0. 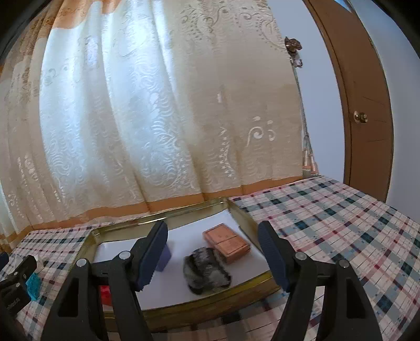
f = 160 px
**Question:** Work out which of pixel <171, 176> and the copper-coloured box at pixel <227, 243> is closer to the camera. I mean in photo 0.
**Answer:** the copper-coloured box at pixel <227, 243>

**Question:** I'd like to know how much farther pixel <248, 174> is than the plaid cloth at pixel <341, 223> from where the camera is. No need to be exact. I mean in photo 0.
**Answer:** about 0.18 meters

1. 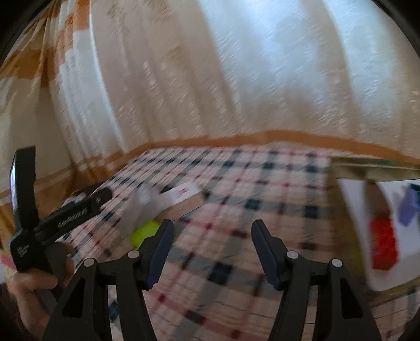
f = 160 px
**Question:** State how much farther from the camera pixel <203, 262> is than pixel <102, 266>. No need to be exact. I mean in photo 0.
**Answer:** about 0.12 meters

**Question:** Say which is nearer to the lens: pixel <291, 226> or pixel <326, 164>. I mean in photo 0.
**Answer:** pixel <291, 226>

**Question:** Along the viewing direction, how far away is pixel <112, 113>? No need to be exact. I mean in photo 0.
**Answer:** about 0.30 meters

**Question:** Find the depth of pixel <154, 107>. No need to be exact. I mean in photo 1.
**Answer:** about 0.43 meters

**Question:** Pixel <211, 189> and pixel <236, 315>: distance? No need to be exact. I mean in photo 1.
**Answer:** about 0.20 meters

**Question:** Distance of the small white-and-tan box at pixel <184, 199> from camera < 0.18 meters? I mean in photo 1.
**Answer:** no

